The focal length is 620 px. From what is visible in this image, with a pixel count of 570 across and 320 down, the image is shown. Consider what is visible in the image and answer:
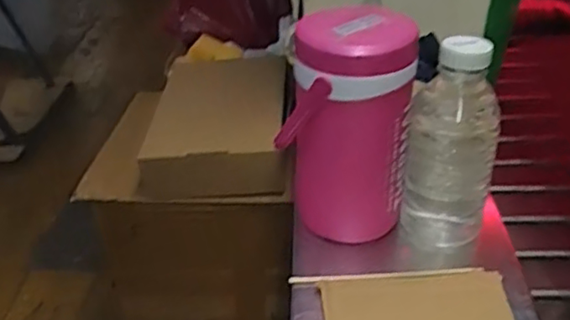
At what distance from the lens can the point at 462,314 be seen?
0.58m

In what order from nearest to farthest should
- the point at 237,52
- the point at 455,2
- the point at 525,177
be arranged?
the point at 455,2 → the point at 525,177 → the point at 237,52

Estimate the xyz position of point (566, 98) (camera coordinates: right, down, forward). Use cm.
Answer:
(47.8, -10.4, 106.3)

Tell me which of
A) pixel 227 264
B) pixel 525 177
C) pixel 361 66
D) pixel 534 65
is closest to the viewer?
pixel 361 66

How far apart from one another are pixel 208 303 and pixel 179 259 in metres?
0.11

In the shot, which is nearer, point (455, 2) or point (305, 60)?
point (305, 60)

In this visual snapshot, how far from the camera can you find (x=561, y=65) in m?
1.15

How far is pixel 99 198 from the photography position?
921mm

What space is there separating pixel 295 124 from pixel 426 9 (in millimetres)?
266

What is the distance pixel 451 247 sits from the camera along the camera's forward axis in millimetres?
699

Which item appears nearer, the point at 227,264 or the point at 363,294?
the point at 363,294

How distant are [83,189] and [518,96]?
2.343 ft

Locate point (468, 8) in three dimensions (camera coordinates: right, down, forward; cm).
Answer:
(23.3, -19.1, 79.1)

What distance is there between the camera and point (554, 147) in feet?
3.12

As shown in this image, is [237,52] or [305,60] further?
[237,52]

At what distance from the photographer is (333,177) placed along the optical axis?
2.196ft

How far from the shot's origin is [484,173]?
65.0 cm

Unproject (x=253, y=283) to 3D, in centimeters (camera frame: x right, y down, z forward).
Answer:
(-5.2, 20.2, 101.7)

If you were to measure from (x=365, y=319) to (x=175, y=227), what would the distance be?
1.441 ft

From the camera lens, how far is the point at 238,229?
0.94 metres

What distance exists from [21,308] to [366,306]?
1.48 meters

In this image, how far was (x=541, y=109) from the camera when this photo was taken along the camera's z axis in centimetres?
102.5

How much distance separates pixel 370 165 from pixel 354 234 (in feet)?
0.33
